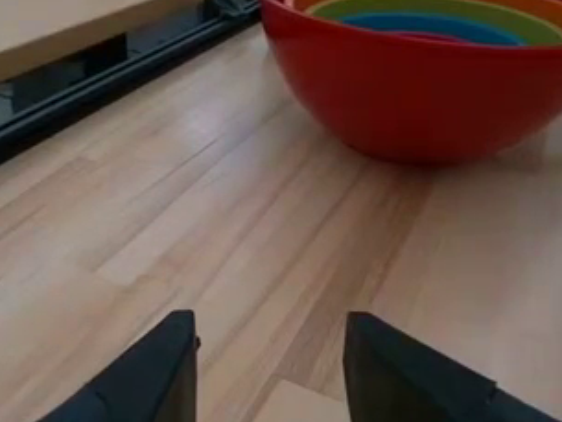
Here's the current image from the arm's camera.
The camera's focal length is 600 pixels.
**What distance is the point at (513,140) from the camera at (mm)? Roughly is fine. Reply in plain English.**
Around 413 mm.

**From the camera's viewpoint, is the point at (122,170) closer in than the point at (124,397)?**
nope

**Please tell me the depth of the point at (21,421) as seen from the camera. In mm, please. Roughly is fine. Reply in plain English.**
The camera is 234 mm from the point at (21,421).

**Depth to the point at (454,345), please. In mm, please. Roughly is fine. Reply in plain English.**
It's 295 mm away.

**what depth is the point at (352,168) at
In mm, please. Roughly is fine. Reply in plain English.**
It's about 440 mm away.

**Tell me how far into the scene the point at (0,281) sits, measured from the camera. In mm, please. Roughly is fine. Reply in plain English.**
Roughly 305 mm from the viewpoint.

